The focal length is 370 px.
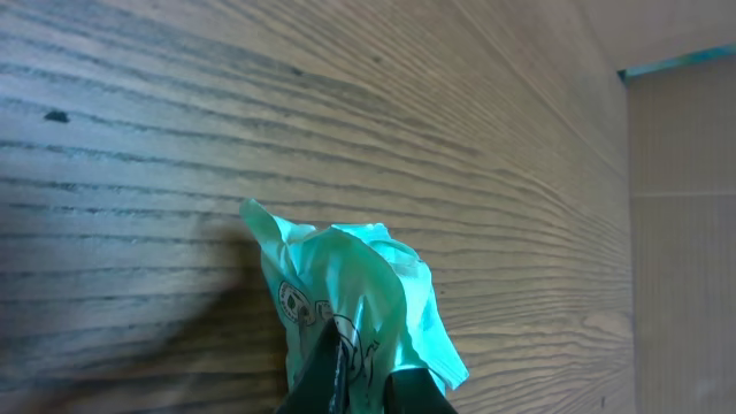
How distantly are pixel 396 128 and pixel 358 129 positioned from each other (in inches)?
1.13

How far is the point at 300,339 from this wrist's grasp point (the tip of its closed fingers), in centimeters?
1.8

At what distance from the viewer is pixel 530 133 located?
1.087ft

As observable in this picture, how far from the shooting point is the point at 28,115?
0.318 ft

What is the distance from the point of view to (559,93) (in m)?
0.393

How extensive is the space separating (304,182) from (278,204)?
16 millimetres

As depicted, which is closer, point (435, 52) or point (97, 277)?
point (97, 277)

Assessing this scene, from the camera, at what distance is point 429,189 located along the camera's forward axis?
0.718ft

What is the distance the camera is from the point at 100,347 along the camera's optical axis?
10.4 cm

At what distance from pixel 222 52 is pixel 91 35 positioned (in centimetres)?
4.0

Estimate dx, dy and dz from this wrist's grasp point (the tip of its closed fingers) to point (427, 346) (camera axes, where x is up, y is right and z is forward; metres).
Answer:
(0.003, 0.014, -0.011)

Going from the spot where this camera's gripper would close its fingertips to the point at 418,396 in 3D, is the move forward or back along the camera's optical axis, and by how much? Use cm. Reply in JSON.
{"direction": "back", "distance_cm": 3.6}

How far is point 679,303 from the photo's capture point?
0.532 meters

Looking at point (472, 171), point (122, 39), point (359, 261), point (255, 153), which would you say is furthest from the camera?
point (472, 171)

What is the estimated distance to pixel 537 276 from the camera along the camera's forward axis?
1.050 ft

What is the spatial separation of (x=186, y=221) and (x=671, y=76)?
739mm

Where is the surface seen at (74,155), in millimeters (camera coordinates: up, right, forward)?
(14, -81, 103)

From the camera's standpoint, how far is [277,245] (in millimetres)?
105

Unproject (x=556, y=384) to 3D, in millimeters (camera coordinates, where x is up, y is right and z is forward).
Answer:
(-161, 172, 332)

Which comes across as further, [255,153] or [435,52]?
[435,52]

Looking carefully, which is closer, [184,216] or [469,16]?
[184,216]

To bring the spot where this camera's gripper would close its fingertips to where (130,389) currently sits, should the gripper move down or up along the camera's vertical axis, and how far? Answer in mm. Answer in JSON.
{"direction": "down", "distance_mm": 19}

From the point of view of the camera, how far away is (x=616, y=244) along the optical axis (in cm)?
51.9

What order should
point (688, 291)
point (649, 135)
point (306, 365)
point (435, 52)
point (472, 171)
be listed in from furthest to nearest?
point (649, 135) > point (688, 291) > point (472, 171) > point (435, 52) > point (306, 365)

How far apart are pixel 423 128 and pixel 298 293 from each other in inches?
5.83

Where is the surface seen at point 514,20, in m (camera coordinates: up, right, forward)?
(0.162, 0.131, 0.323)

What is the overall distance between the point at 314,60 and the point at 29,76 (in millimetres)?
100
